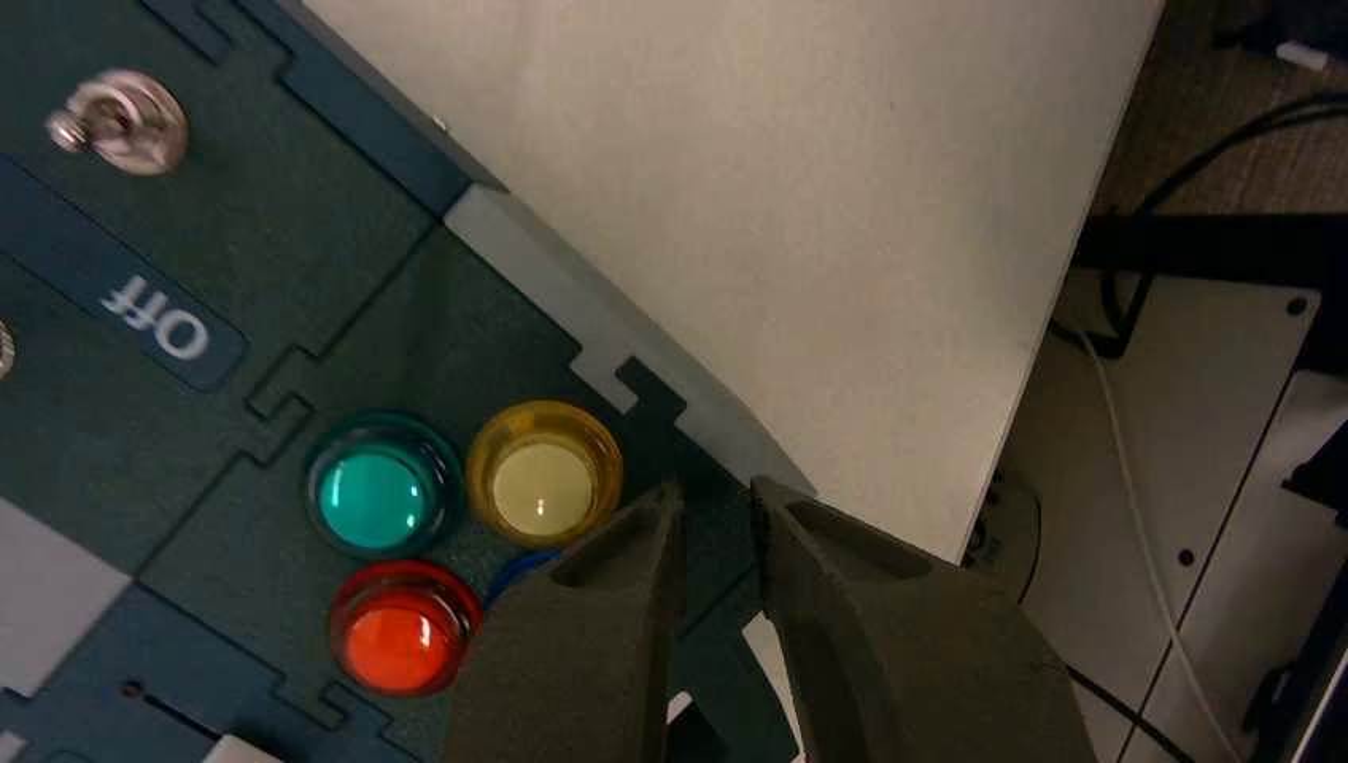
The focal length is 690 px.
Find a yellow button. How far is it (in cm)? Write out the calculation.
Pixel: (542, 491)
Endpoints: (468, 473), (622, 473)
Size in the image = 622 − 468 = 154 px
Actual size ≈ 3.2 cm
Distance = focal length × actual size / size in the image = 690 × 3.2 / 154 = 14.3 cm
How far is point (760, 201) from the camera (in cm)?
22.3
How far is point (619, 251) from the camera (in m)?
0.221
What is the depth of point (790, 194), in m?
0.224
